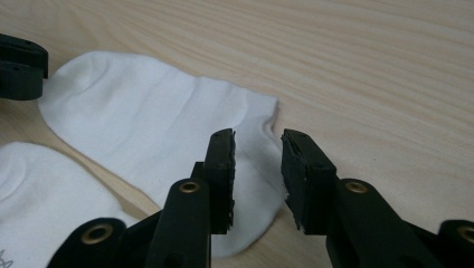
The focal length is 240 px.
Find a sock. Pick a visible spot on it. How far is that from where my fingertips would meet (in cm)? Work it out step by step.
Where the fingertips would meet: at (255, 148), depth ≈ 11.2 cm
Sock: at (136, 113), depth ≈ 16.3 cm
Forward = object depth − fingertip depth = 16.3 − 11.2 = 5.1 cm
Right of the fingertips ≈ -7.6 cm
Down from the fingertips ≈ -2.0 cm
Total distance = √(forward² + right² + down²) = √(5.1² + (-7.6)² + (-2.0)²) = 9.4 cm
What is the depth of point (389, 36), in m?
0.162
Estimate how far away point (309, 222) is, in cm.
7.5
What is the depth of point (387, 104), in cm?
14.1
